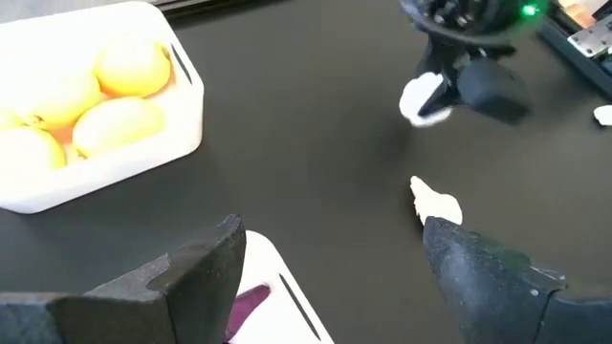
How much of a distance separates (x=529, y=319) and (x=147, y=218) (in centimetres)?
30.6

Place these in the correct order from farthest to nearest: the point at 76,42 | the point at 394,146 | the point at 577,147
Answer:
the point at 577,147
the point at 394,146
the point at 76,42

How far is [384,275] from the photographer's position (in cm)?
31.8

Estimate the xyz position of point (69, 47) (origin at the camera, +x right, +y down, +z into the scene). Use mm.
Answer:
(-231, -124, 296)

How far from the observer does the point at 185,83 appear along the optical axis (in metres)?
0.325

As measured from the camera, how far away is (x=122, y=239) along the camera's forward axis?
283 mm

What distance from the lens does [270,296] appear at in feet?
0.904

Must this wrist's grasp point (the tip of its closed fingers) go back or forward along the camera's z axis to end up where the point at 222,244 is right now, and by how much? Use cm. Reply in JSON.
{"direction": "back", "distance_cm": 2.7}

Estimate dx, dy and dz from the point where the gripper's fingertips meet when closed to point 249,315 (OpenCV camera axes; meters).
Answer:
(-0.062, 0.102, 0.157)

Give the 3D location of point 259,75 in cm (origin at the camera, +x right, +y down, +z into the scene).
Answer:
(-6.2, -12.6, 39.3)

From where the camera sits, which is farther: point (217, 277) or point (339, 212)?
point (339, 212)

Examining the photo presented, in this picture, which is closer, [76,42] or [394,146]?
[76,42]

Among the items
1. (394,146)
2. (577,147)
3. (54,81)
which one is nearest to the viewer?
(54,81)

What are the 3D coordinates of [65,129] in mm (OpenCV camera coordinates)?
(-228, -43, 288)

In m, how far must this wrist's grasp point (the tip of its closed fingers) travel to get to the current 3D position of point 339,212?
0.230

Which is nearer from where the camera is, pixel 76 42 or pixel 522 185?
pixel 76 42

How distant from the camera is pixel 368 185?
0.358 m

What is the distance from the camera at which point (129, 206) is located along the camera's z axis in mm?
296

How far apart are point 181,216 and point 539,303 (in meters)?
0.296

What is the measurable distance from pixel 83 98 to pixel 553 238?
536 mm

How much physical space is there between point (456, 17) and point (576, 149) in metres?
0.349

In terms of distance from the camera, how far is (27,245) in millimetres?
266

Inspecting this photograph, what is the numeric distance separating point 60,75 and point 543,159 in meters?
0.578

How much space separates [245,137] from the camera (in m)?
0.352

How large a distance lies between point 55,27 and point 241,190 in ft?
0.735

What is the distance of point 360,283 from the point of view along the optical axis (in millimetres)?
310

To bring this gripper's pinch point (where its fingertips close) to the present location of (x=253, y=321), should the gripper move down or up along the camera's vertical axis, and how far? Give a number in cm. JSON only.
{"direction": "down", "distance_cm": 10.7}
